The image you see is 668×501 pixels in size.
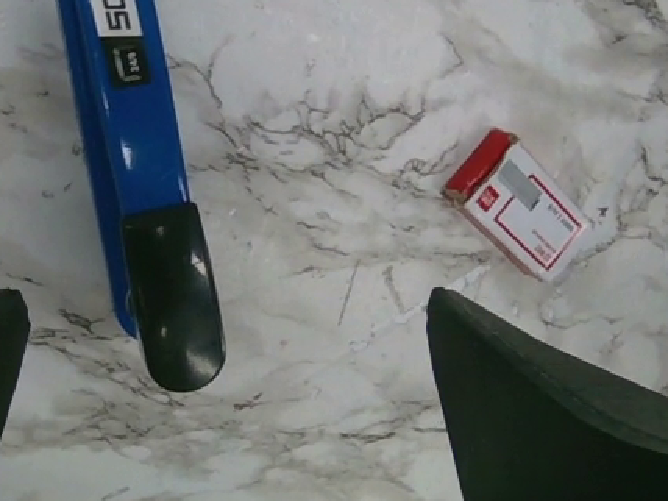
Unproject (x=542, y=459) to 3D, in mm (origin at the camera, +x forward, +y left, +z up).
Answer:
(97, -28, -28)

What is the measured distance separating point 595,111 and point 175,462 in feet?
0.835

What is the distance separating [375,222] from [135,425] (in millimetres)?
138

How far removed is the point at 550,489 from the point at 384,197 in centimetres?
21.4

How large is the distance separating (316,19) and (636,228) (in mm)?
209

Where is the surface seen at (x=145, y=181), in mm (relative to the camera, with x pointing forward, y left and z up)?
(208, 60, 22)

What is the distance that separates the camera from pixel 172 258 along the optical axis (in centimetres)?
21.1

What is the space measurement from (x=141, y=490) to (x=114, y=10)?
0.212m

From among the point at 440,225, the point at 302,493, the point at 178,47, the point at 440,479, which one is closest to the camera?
the point at 178,47

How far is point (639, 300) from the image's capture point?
38.7 centimetres

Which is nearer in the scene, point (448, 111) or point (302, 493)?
point (448, 111)

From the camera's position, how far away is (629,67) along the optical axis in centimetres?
32.9

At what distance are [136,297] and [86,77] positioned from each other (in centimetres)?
7.4

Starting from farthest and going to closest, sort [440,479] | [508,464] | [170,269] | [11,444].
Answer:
[440,479] > [11,444] > [170,269] > [508,464]

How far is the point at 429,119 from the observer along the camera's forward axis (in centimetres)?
29.6

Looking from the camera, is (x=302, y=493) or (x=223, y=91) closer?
(x=223, y=91)

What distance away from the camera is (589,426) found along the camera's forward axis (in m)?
0.083

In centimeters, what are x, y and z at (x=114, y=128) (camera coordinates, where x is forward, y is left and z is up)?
(20.1, 6.8, 3.8)

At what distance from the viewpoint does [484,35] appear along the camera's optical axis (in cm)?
29.2

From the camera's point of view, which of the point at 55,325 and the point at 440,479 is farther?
the point at 440,479

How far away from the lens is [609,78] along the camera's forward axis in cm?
32.7

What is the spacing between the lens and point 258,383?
308 mm

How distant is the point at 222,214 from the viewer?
27.3 cm
